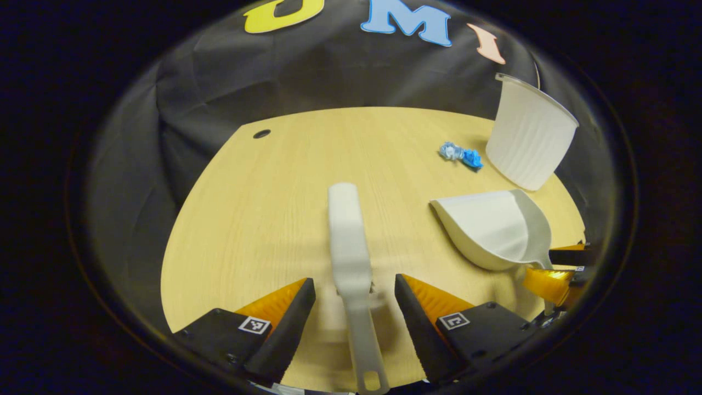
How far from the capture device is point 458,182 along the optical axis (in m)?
0.290

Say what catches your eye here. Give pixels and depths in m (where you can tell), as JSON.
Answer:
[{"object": "dustpan", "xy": [493, 227]}, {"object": "wooden desk", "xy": [247, 219], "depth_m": 0.243}, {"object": "white broom", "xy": [345, 241], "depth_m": 0.163}, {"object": "bin", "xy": [529, 134]}, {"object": "trash", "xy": [460, 155], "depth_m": 0.309}]

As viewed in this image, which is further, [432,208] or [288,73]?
[288,73]

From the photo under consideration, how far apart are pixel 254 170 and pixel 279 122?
0.302m

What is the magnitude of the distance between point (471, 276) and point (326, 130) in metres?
0.476

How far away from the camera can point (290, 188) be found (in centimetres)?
28.9

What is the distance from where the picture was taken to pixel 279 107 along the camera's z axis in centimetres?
52.8

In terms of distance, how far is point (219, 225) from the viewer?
23.4 centimetres

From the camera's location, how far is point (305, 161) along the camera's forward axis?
34.0 cm

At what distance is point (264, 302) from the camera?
9.3cm

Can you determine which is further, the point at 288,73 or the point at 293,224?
the point at 288,73

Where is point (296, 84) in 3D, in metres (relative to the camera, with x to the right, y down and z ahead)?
(-0.194, -0.475, 0.477)

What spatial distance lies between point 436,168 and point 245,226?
0.364 m

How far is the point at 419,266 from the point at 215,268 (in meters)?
0.284

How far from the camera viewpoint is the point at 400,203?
26.1 cm

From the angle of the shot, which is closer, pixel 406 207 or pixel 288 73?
pixel 406 207

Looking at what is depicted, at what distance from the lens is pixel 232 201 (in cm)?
27.1

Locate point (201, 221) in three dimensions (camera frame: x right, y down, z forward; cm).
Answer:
(-27.9, 4.5, 23.8)
